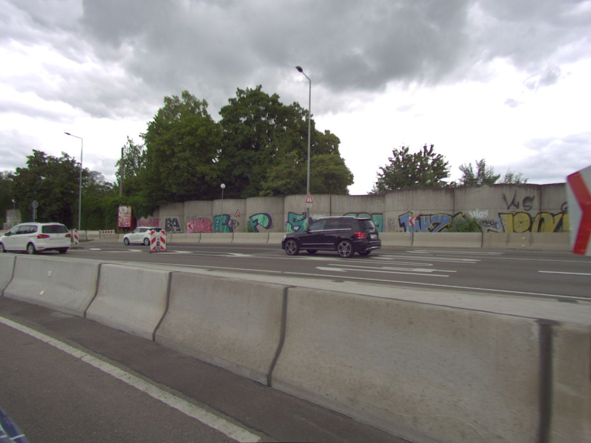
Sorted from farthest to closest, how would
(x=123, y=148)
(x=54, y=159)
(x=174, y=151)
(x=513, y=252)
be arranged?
1. (x=123, y=148)
2. (x=54, y=159)
3. (x=174, y=151)
4. (x=513, y=252)

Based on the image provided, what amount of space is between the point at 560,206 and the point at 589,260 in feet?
39.0

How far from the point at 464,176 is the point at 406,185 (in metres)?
5.17

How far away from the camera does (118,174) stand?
67.5m

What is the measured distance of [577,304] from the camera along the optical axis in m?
6.38

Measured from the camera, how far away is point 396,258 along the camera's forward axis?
1453cm

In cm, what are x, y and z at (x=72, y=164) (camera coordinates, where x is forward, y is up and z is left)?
(4991, 765, 3104)

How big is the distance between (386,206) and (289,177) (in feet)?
31.3

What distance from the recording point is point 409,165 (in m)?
33.9

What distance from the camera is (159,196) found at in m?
40.5

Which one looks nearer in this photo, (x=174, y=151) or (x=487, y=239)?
(x=487, y=239)

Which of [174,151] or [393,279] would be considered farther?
[174,151]

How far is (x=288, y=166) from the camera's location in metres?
31.9

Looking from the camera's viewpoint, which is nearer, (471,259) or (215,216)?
(471,259)

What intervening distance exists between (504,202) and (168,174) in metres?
32.8

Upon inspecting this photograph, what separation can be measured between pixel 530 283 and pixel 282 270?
6.36m

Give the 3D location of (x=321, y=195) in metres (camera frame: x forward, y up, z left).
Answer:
(30.57, 2.05, -2.12)

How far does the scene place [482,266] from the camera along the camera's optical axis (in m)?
11.5

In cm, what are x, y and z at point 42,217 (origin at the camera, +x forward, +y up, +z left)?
(4767, 53, 3369)

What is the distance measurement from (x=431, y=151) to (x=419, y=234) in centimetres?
1472

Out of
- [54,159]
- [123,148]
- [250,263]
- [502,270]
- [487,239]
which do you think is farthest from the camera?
[123,148]

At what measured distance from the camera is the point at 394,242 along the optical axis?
13.9m

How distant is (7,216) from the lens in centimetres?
5535
